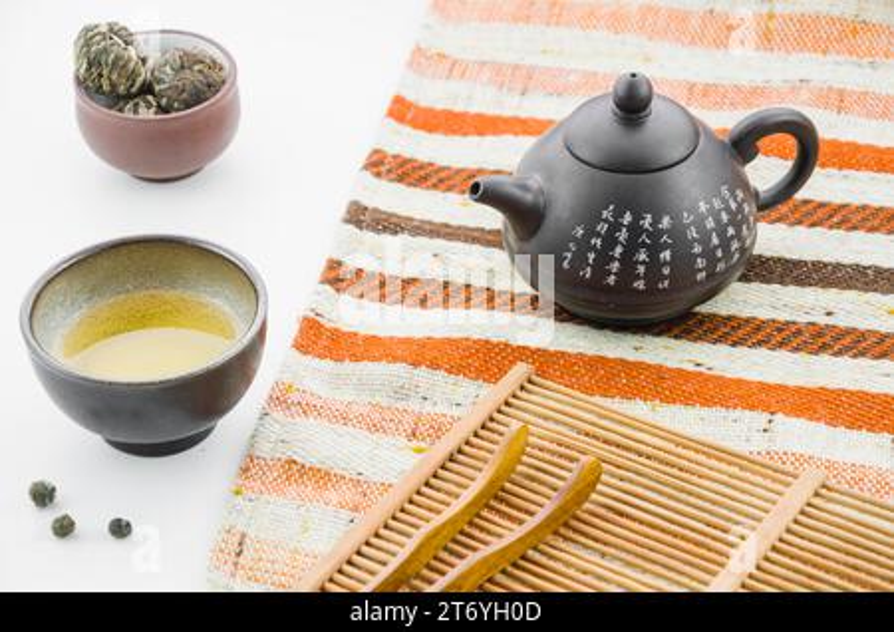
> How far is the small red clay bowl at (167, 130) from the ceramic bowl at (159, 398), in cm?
The distance separating the small red clay bowl at (167, 130) and the ceramic bowl at (159, 398) is roughly 18.2 cm.
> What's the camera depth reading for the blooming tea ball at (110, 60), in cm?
The distance between the camera and the blooming tea ball at (110, 60) comes out to 88.8 cm.
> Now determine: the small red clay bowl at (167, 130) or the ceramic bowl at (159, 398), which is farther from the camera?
Of the two, the small red clay bowl at (167, 130) and the ceramic bowl at (159, 398), the farther is the small red clay bowl.
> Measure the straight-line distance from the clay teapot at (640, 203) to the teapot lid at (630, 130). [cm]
The Euclidean distance from the clay teapot at (640, 203) to the teapot lid at (630, 130) measures 2.9 cm.
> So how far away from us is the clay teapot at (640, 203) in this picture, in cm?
Judging by eye, the clay teapot at (640, 203) is 82.0 cm from the camera.
